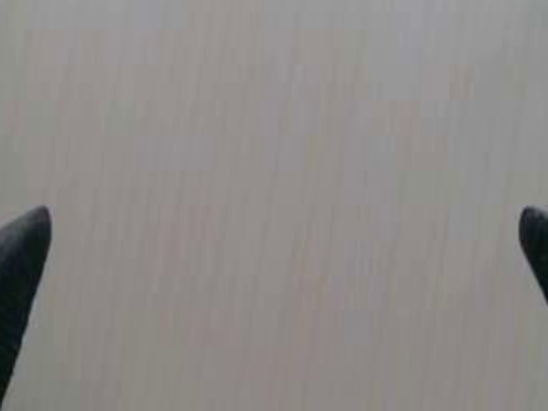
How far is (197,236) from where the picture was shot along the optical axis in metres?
0.79

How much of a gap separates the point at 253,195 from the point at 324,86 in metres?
0.15

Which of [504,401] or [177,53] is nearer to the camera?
[504,401]

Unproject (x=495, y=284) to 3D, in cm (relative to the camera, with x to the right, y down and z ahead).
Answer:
(27.7, 7.5, 68.8)

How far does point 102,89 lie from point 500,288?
0.62 m

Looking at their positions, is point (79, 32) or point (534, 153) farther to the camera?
point (79, 32)

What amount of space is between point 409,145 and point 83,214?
50.0cm

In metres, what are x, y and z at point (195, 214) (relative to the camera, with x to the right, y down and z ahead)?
(-0.117, 0.011, 0.790)

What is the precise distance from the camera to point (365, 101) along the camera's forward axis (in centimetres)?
74.1

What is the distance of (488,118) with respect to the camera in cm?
70.3

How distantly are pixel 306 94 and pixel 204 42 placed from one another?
6.71 inches

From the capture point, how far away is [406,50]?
0.73 meters

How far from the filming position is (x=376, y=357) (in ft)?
2.35

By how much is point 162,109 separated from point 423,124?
0.38 metres

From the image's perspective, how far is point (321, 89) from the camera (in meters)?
0.76

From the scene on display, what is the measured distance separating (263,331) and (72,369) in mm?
315

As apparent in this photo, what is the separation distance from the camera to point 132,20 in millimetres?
838

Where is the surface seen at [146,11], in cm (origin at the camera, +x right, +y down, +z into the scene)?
(-20.1, -22.8, 83.2)

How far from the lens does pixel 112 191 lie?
82.6 cm

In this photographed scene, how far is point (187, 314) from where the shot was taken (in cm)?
78.3
